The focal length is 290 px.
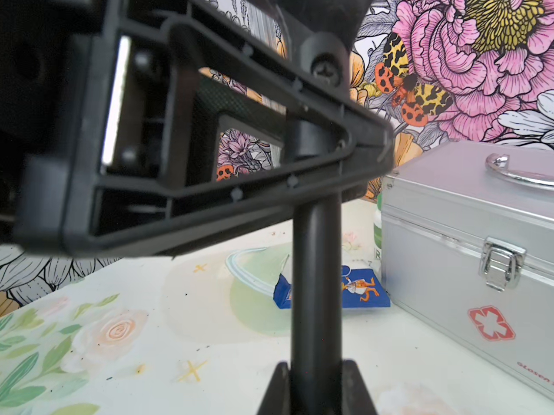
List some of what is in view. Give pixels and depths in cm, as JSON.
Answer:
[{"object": "glossy blue packet", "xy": [360, 291], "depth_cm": 34.5}]

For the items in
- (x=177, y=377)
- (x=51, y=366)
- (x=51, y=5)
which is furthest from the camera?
(x=51, y=366)

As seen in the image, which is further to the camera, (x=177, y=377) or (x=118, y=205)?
(x=177, y=377)

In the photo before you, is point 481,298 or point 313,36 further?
point 481,298

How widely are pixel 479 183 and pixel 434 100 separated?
0.269m

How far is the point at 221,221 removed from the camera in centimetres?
7.9

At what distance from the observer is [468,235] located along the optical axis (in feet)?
0.782

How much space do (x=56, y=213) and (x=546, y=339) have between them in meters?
0.321

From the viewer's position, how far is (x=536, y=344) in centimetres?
22.0

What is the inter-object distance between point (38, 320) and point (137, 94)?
1.711 feet

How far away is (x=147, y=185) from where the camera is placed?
0.071 m

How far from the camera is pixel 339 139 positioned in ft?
0.292

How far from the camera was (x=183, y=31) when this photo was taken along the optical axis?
76mm

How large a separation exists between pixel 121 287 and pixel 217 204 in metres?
0.485

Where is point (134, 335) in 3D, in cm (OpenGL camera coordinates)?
(-17.7, -15.1, -39.8)

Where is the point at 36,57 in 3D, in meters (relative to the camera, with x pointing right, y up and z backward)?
(-0.049, 0.029, -0.068)

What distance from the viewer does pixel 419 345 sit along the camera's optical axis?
29.9 centimetres

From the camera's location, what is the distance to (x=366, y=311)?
354 millimetres
